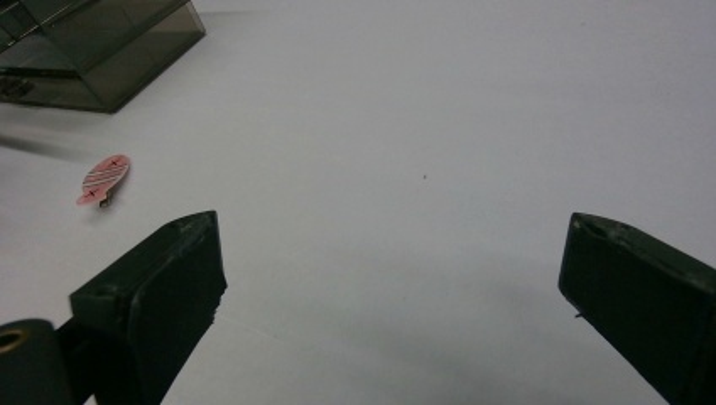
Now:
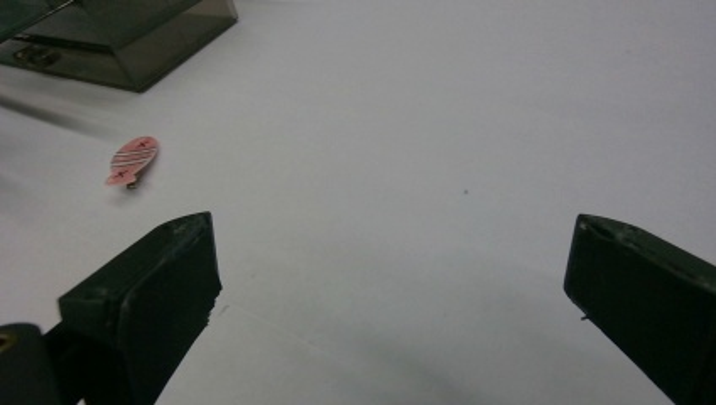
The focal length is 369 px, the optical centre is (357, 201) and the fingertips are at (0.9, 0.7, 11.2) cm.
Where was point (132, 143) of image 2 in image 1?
[104, 163]
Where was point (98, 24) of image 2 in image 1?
[63, 50]
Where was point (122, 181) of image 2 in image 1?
[93, 199]
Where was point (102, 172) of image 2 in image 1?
[74, 193]
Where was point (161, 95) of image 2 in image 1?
[132, 113]
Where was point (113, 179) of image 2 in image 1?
[85, 198]
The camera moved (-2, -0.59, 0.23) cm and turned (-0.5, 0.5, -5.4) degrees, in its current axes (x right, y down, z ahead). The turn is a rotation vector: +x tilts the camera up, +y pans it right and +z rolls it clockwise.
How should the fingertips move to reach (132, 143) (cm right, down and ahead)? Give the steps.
In image 1: (104, 163)
Lens distortion: small
Without the rotation = (104, 163) rotated by (0.5, -0.5, 5.4) degrees = (104, 136)
Parallax in x = 104 − 132 = -28 px
Pixels from centre = 104 − 357 = -253 px
Depth = (focal length × move right − pixels from centre × move ahead) ÷ parallax = (369 × (-2) − (-253) × 0.23) ÷ (-28) = (-738 − (-58.19)) ÷ (-28) = -679.81 ÷ (-28) = 24.3 cm
Right of the camera ≈ -15.0 cm
Down from the camera ≈ -3.9 cm
Offset = (right, down, depth) − fingertips = (-15.0, -3.9, 24.3) − (0.9, 0.7, 11.2) = (-15.9, -4.6, 13.1) cm
Between the fingers? no
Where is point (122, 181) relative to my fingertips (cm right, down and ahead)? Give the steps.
In image 1: (93, 199)
Lens distortion: small
Without the rotation = (93, 199) rotated by (0.5, -0.5, 5.4) degrees = (90, 171)
Parallax in x = 90 − 122 = -32 px
Pixels from centre = 90 − 357 = -267 px
Depth = (focal length × move right − pixels from centre × move ahead) ÷ parallax = (369 × (-2) − (-267) × 0.23) ÷ (-32) = (-738 − (-61.41)) ÷ (-32) = -676.59 ÷ (-32) = 21.1 cm
Right of the camera ≈ -13.6 cm
Down from the camera ≈ -1.2 cm
Offset = (right, down, depth) − fingertips = (-13.6, -1.2, 21.1) − (0.9, 0.7, 11.2) = (-14.5, -1.9, 9.9) cm
Between the fingers? no
